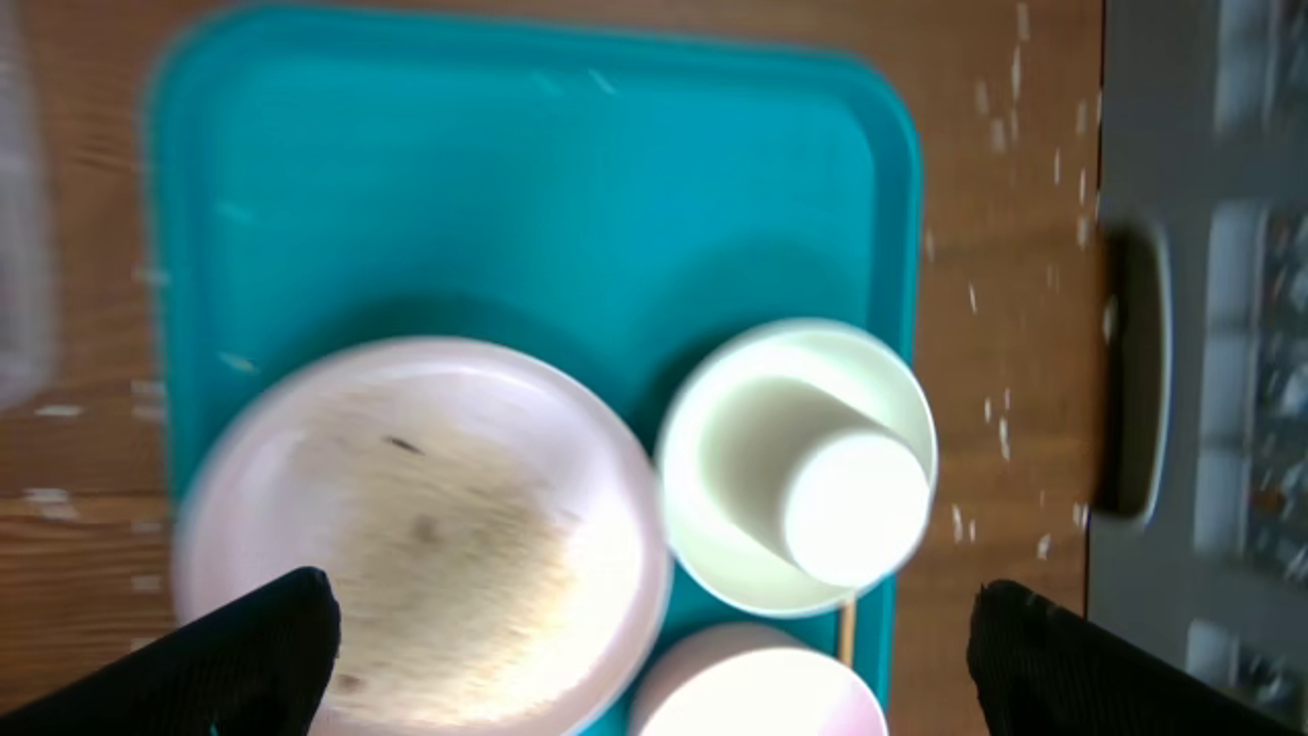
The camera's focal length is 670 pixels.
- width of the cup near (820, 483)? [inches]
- Around 2.3 inches, I'd say.
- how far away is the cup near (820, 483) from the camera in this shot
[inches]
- Close to 8.8 inches.
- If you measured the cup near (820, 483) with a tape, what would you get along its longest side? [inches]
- around 3.3 inches
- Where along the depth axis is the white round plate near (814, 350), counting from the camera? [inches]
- Roughly 10.3 inches from the viewpoint.
